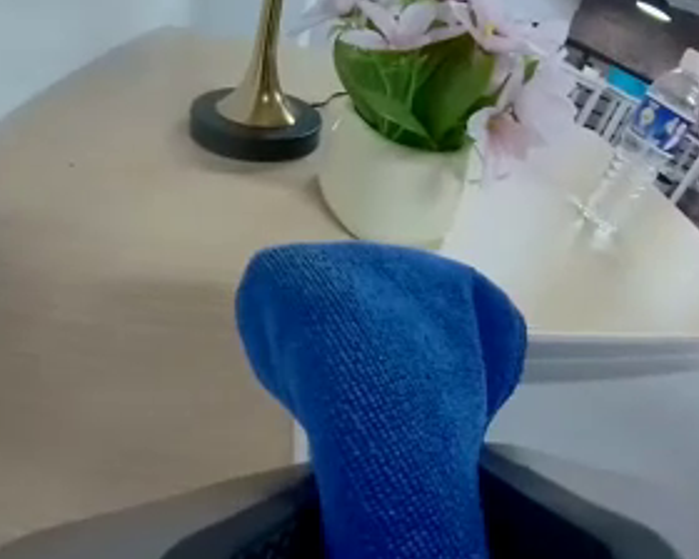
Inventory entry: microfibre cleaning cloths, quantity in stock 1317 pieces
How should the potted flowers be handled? Grip the pot gently around its sides and keep it upright, without squeezing the petals or leaves.
Find the distance between point (495, 250) and point (398, 335). (in meters) Just the number. 0.256
If I drew a straight line from the spot near (662, 410) to point (597, 465), how long would it be (meters)? Just the number. 0.083
Estimate the distance that separates the cloth near (395, 378) and point (285, 315). (in meters) Just the number. 0.031
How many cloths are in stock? 1317 pieces
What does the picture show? A gripper holds a blue cloth over a light wooden table with a gold lamp base, a white pot of pale pink flowers and a clear plastic bottle.
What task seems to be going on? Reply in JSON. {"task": "wiping a table with a cloth"}
What distance is the cloth near (395, 378) from the camera at (meters)? Just the number. 0.079
